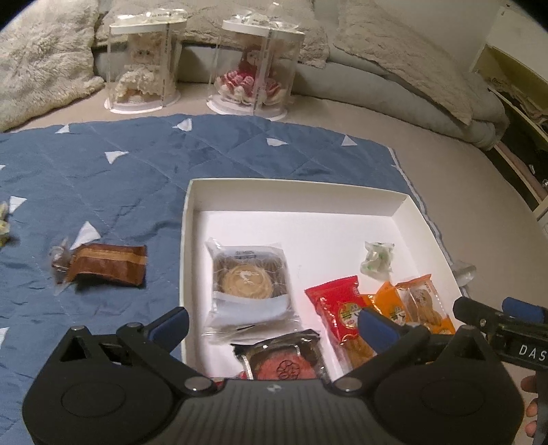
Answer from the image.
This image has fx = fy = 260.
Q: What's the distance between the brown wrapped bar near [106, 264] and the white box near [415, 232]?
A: The distance from the brown wrapped bar near [106, 264] to the white box near [415, 232] is 16.1 in.
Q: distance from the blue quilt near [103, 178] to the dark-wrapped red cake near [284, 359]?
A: The direct distance between the blue quilt near [103, 178] and the dark-wrapped red cake near [284, 359] works out to 13.3 in.
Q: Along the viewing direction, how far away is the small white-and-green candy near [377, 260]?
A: The small white-and-green candy near [377, 260] sits 12.1 in from the camera.
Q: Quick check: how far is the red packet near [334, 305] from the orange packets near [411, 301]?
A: A straight line from the red packet near [334, 305] to the orange packets near [411, 301] would be 3.9 in long.
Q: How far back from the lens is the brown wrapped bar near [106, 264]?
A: The estimated depth of the brown wrapped bar near [106, 264] from the camera is 8.8 in.
